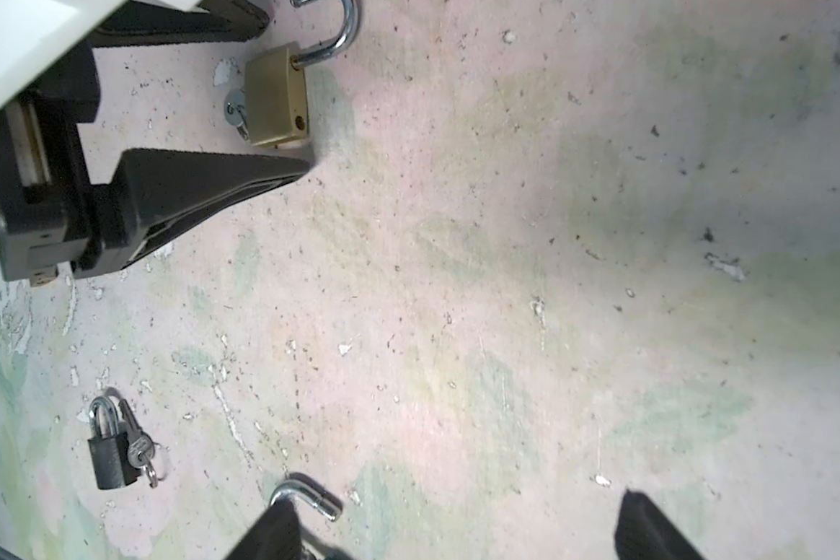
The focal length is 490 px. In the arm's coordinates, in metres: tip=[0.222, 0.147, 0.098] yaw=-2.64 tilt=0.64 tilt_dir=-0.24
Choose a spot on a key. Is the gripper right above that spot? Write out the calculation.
Key: at (236, 113)
Going straight down, the gripper lands at: (566, 385)
Gap right in the picture ≈ -0.154 m
Gap up in the picture ≈ 0.100 m
Picture right, in the arm's axes = (cos(yaw), sin(yaw)) = (cos(-2.64), sin(-2.64)) = (-0.877, -0.481)
Picture up, in the arm's axes = (-sin(yaw), cos(yaw)) = (0.481, -0.877)
Move = gap right · picture right + gap up · picture up = -0.154 · (-0.877, -0.481) + 0.100 · (0.481, -0.877) = (0.183, -0.014) m
Goal = tip + move = (0.222, 0.147) + (0.183, -0.014) = (0.405, 0.133) m
Distance to move = √(0.183² + (-0.014)²) = 0.184 m
Lined up (within 0.02 m)? 0.184 ≥ 0.02, so no
